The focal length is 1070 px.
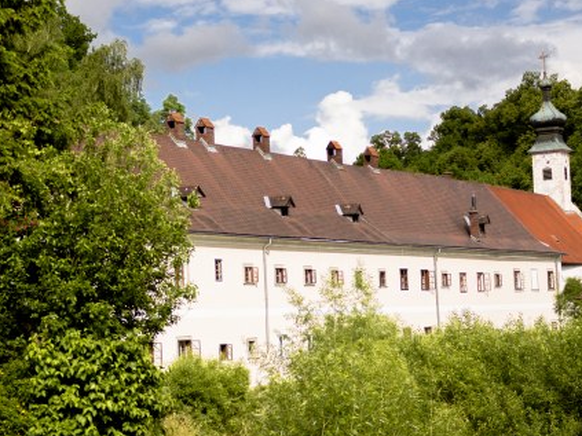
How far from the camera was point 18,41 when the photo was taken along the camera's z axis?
21171 mm

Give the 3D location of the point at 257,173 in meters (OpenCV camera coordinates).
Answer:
(-1.36, -1.81, 43.86)

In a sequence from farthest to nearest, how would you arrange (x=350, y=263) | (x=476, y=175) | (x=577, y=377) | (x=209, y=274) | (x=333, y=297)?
(x=476, y=175), (x=350, y=263), (x=209, y=274), (x=333, y=297), (x=577, y=377)

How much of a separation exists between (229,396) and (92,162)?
1078cm

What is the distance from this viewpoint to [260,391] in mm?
19112

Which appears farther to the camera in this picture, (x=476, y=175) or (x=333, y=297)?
(x=476, y=175)

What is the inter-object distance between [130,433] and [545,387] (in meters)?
9.85

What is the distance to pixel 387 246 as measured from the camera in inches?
1823

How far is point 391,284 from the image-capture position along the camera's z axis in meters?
46.5

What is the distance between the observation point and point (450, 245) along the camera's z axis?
50.5 m

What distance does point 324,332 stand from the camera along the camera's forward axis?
1107 inches

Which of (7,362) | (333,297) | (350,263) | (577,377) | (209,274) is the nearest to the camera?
(7,362)

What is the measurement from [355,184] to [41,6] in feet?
98.1

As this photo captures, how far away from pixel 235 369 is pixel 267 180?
16.8m

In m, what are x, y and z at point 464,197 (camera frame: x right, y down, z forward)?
(9.08, -1.08, 55.82)

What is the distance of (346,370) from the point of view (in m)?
17.5

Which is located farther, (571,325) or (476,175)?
(476,175)

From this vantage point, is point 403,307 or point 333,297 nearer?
point 333,297

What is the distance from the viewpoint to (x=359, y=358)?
18577 mm

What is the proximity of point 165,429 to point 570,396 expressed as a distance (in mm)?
8861

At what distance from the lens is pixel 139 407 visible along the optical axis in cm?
1783

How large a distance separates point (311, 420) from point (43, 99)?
841 centimetres

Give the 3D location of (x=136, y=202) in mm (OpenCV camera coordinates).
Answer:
(-2597, -255, 17962)
